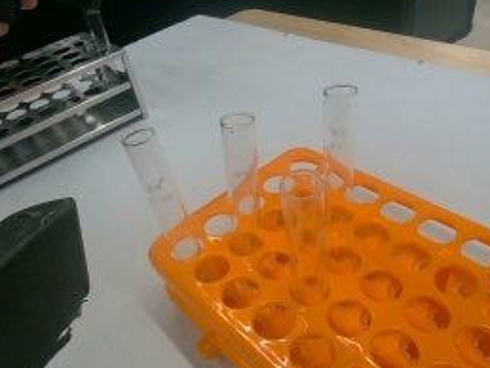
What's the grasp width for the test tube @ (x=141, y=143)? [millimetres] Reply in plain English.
The test tube @ (x=141, y=143) has a width of 14 millimetres.
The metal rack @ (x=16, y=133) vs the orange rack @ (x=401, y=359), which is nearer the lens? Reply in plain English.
Of the metal rack @ (x=16, y=133) and the orange rack @ (x=401, y=359), nearest the camera position is the orange rack.
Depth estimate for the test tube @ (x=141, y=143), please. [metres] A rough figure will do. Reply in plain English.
The camera is separated from the test tube @ (x=141, y=143) by 0.17 metres.
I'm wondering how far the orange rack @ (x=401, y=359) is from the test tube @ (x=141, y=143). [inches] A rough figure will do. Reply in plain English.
A string stretched from the test tube @ (x=141, y=143) to the orange rack @ (x=401, y=359) would measure 5 inches.
